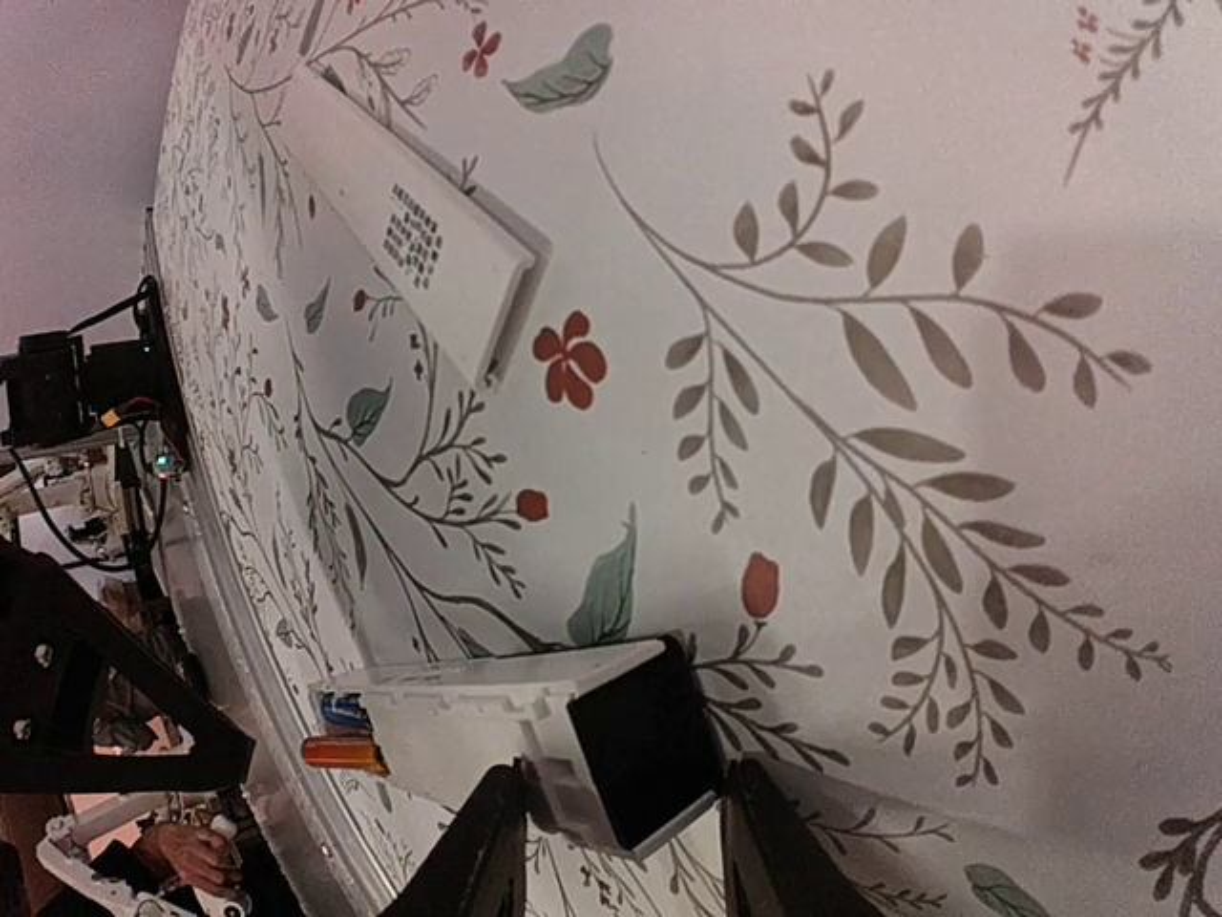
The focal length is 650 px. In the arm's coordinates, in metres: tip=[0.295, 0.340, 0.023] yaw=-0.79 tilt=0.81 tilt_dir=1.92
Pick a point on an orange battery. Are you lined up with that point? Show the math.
Orange battery: pixel (333, 753)
Going straight down, the gripper lands at: (621, 791)
Gap right in the image ≈ -0.102 m
Gap up in the image ≈ -0.039 m, ignoring height (the point only appears above the landing spot because of the viewpoint)
Image right, in the arm's axes = (cos(yaw), sin(yaw)) = (cos(-0.79), sin(-0.79)) = (0.704, -0.710)
Image up, in the arm's axes = (-sin(yaw), cos(yaw)) = (0.710, 0.704)
Move = gap right · image right + gap up · image up = -0.102 · (0.704, -0.710) + (-0.039) · (0.710, 0.704) = (-0.099, 0.045) m
New position = tip + move = (0.295, 0.340) + (-0.099, 0.045) = (0.196, 0.385) m
Length of the move = √((-0.099)² + 0.045²) = 0.109 m
Lined up (within 0.02 m)? 0.109 ≥ 0.02, so no
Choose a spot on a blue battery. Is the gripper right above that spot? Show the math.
Blue battery: pixel (346, 715)
Going straight down, the gripper lands at: (621, 791)
Gap right in the image ≈ -0.100 m
Gap up in the image ≈ -0.027 m, ignoring height (the point only appears above the landing spot because of the viewpoint)
Image right, in the arm's axes = (cos(yaw), sin(yaw)) = (cos(-0.79), sin(-0.79)) = (0.704, -0.710)
Image up, in the arm's axes = (-sin(yaw), cos(yaw)) = (0.710, 0.704)
Move = gap right · image right + gap up · image up = -0.100 · (0.704, -0.710) + (-0.027) · (0.710, 0.704) = (-0.090, 0.052) m
New position = tip + move = (0.295, 0.340) + (-0.090, 0.052) = (0.205, 0.392) m
Length of the move = √((-0.090)² + 0.052²) = 0.104 m
Lined up (within 0.02 m)? 0.104 ≥ 0.02, so no
